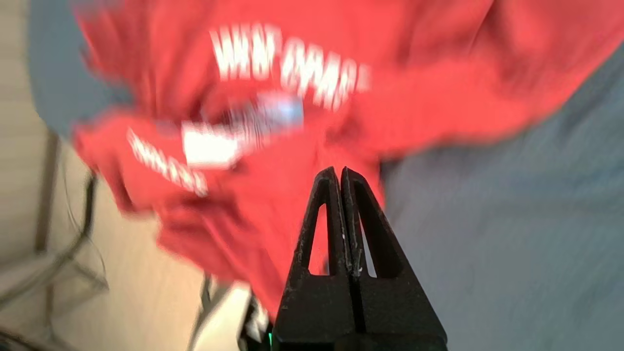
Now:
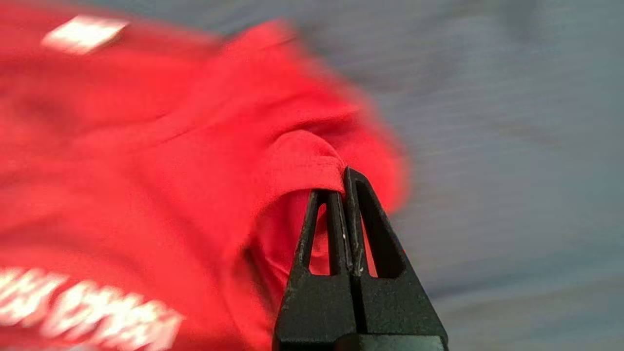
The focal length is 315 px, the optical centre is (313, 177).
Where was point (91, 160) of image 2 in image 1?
out of view
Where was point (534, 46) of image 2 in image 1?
out of view
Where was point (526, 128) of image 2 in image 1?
out of view
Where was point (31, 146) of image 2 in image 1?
out of view
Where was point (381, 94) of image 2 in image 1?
out of view
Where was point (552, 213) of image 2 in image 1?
out of view
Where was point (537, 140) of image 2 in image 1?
out of view
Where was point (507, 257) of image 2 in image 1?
out of view
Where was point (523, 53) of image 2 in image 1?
out of view
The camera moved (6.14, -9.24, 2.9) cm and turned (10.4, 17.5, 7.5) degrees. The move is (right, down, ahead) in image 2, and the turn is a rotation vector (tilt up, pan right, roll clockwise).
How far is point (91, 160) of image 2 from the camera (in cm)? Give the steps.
In image 1: out of view, so can't triangulate
Depth ≈ 17.3 cm
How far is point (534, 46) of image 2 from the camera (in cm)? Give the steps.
In image 1: out of view, so can't triangulate
Depth ≈ 19.2 cm
